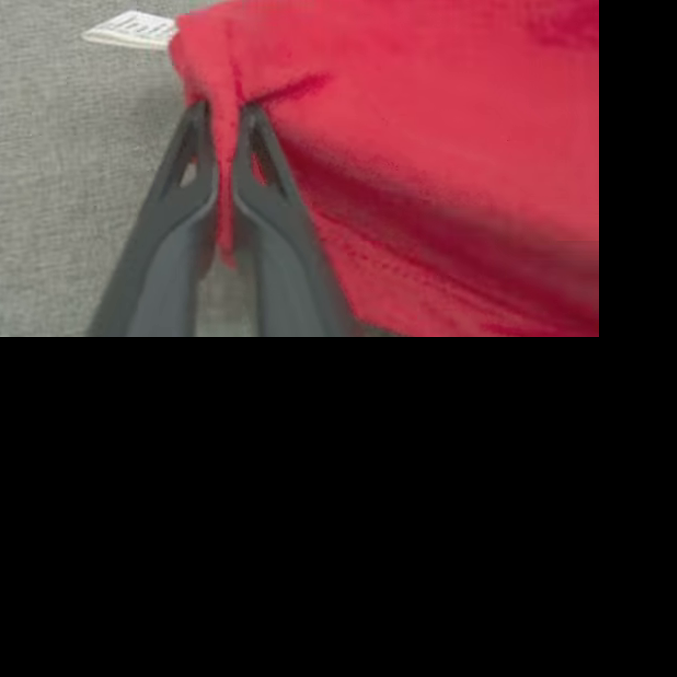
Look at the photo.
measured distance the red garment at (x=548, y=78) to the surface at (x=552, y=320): 0.063 metres
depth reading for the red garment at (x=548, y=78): 0.158 metres
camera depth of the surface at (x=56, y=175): 0.144 metres
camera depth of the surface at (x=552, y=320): 0.137 metres
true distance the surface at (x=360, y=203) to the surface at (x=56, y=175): 0.083 metres
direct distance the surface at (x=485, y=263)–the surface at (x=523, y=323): 0.018 metres
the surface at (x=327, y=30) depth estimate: 0.144 metres
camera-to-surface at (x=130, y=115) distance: 0.160 metres
